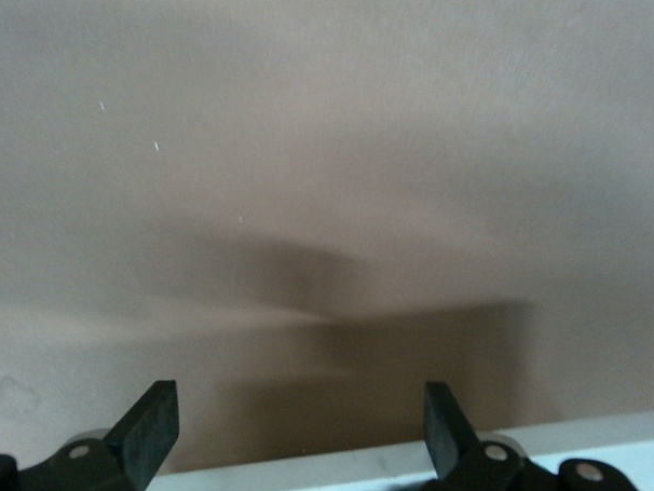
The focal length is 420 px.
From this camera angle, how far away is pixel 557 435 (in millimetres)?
169

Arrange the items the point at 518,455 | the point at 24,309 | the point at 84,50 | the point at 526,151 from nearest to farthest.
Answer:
the point at 518,455
the point at 84,50
the point at 526,151
the point at 24,309

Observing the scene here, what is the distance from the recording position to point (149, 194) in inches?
7.40

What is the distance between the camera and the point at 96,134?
0.176 metres

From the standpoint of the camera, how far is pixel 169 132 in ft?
0.579

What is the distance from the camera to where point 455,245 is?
0.205 meters

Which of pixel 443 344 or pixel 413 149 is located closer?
pixel 413 149

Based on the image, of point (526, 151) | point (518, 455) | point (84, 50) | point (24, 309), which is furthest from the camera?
point (24, 309)

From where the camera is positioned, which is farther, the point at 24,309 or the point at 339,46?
the point at 24,309

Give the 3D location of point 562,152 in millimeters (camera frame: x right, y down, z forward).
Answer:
(106, -42, 186)

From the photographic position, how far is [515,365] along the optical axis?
24.0cm

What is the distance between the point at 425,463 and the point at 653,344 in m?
0.173

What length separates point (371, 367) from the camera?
0.237m

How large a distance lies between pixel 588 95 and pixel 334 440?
0.758 ft

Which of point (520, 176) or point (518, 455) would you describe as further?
point (520, 176)

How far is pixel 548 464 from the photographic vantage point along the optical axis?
162 millimetres

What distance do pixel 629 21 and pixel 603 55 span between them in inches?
0.54

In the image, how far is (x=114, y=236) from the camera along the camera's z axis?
196 mm

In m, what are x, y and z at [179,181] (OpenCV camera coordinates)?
(-0.066, -0.028, 0.186)

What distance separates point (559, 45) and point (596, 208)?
0.259ft

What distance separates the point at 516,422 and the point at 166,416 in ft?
0.712

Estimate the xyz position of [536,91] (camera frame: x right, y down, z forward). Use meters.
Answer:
(0.088, -0.065, 0.175)

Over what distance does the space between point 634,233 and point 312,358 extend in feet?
0.579
